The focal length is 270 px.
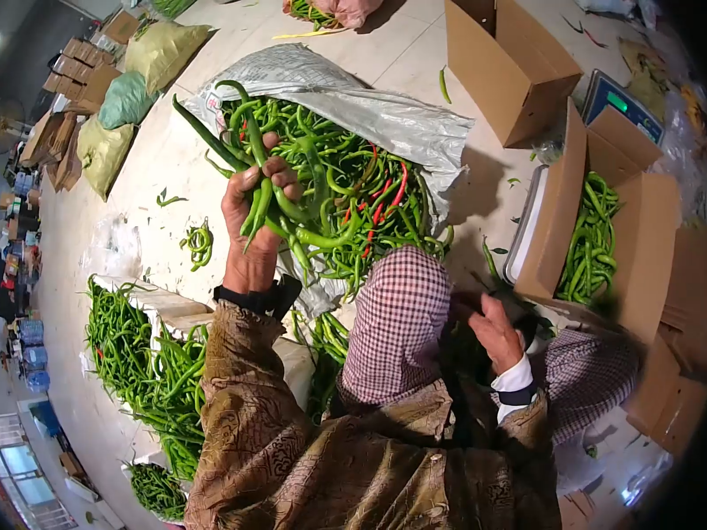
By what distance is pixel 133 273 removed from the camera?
102.4cm

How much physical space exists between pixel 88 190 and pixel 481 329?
248.5cm

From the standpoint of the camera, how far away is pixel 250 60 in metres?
0.621

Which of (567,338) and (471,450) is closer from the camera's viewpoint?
(471,450)

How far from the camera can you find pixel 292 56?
605mm

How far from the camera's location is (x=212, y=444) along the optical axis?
211 millimetres

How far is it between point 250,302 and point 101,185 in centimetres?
169.5

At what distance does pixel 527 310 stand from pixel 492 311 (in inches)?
17.04

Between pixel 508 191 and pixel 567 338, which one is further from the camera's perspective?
pixel 508 191

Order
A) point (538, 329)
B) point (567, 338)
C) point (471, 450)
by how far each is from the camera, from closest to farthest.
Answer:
point (471, 450)
point (567, 338)
point (538, 329)

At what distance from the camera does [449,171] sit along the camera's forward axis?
50.1 centimetres

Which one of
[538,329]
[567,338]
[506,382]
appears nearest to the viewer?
[506,382]

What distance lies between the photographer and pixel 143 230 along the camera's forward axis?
1039 millimetres

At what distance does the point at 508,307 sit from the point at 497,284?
7.6 cm

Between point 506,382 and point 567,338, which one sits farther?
point 567,338

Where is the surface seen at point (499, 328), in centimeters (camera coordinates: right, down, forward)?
(20.8, 9.0, 33.8)

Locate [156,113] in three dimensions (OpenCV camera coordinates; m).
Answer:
(-1.156, -0.900, 1.112)

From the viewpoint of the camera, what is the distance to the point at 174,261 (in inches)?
37.74

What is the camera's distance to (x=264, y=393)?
30.4cm

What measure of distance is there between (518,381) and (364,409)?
238 mm

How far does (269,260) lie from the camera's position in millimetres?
327

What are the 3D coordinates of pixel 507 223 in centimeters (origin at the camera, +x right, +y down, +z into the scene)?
(44.2, -11.1, 68.1)

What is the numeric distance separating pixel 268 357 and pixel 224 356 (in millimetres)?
64
